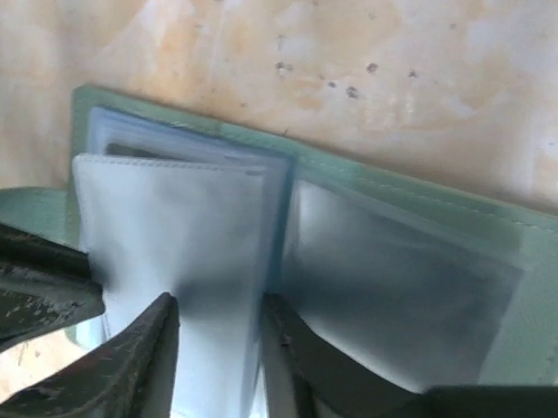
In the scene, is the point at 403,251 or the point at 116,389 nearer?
the point at 116,389

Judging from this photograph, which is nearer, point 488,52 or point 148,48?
point 488,52

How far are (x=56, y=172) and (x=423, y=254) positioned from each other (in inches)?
5.29

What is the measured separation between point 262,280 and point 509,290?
64mm

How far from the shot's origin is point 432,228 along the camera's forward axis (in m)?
0.129

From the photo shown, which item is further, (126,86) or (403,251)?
(126,86)

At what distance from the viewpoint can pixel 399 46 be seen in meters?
0.123

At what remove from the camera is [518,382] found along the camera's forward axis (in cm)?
13.2

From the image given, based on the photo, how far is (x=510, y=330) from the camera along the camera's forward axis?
127 millimetres

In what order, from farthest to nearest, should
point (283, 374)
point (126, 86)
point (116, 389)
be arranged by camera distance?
point (126, 86), point (283, 374), point (116, 389)

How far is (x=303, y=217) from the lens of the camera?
0.143 meters

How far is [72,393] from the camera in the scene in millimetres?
71

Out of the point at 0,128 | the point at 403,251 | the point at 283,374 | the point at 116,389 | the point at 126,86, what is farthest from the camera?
the point at 0,128

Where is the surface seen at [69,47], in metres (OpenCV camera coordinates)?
(-0.072, -0.056, 0.164)

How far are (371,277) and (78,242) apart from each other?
0.103 m

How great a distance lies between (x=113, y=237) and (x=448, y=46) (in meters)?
0.101

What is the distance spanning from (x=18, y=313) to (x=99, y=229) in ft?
0.109

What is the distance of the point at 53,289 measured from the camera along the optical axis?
130 mm

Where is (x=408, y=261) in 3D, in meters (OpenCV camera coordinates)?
(0.034, 0.014, 0.133)

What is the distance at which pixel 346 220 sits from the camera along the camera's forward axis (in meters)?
0.138

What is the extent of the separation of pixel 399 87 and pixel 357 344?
0.240 feet

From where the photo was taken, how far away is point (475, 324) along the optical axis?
13.0cm

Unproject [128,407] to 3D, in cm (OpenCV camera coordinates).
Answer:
(-2.8, 3.6, 8.5)
